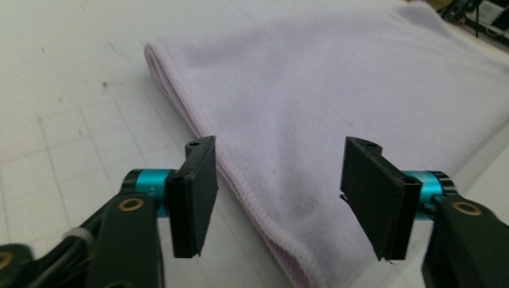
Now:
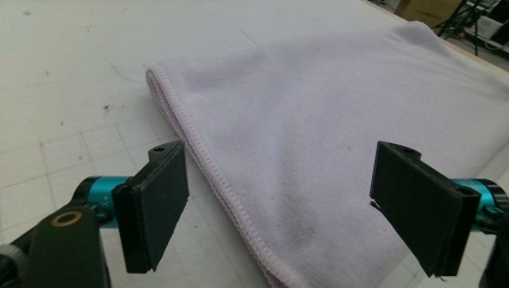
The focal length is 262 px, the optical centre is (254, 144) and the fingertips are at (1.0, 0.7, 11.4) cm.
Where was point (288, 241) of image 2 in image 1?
[290, 211]
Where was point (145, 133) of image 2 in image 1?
[145, 110]
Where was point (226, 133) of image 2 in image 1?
[227, 109]
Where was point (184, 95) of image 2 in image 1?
[184, 71]
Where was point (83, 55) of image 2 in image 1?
[79, 32]
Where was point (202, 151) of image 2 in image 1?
[203, 126]
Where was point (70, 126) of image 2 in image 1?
[68, 102]
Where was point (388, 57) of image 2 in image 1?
[389, 36]
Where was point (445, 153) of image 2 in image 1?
[446, 130]
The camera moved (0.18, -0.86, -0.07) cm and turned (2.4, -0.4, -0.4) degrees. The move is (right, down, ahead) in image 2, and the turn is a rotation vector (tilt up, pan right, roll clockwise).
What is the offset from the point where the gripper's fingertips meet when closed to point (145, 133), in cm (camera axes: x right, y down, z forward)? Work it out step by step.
Match in image 1: (145, 110)
Lens distortion: small
Without the rotation = (145, 110) rotated by (-2.4, 0.4, 0.4) degrees = (148, 120)
Parallax in y = 120 - 133 = -13 px
Pixels from centre = 120 - 144 = -24 px
Depth = (focal length · move down - pixels from centre · move ahead) / parallax = (262 · (-0.86) - (-24) · (-0.07)) / (-13) = (-225.32 - 1.68) / (-13) = -227 / (-13) = 17.5 cm
Right of the camera = (x - centre x) · depth / focal length = (145 - 254) · 17.5 / 262 = -7.3 cm
Down from the camera = (y - centre y) · depth / focal length = (133 - 144) · 17.5 / 262 = -0.7 cm
From the fingertips = (right, down, depth) - fingertips = (-7.3, -0.7, 17.5) - (1.0, 0.7, 11.4) = (-8.3, -1.4, 6.1) cm
Would closing now pinch that exact spot? no
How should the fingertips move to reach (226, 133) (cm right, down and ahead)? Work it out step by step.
Match in image 1: (227, 109)
Lens distortion: small
Without the rotation = (227, 109) rotated by (-2.4, 0.4, 0.4) degrees = (229, 120)
Parallax in y = 120 - 133 = -13 px
Pixels from centre = 120 - 144 = -24 px
Depth = (focal length · move down - pixels from centre · move ahead) / parallax = (262 · (-0.86) - (-24) · (-0.07)) / (-13) = (-225.32 - 1.68) / (-13) = -227 / (-13) = 17.5 cm
Right of the camera = (x - centre x) · depth / focal length = (226 - 254) · 17.5 / 262 = -1.9 cm
Down from the camera = (y - centre y) · depth / focal length = (133 - 144) · 17.5 / 262 = -0.7 cm
From the fingertips = (right, down, depth) - fingertips = (-1.9, -0.7, 17.5) - (1.0, 0.7, 11.4) = (-2.9, -1.4, 6.1) cm
Would closing now pinch that exact spot? no
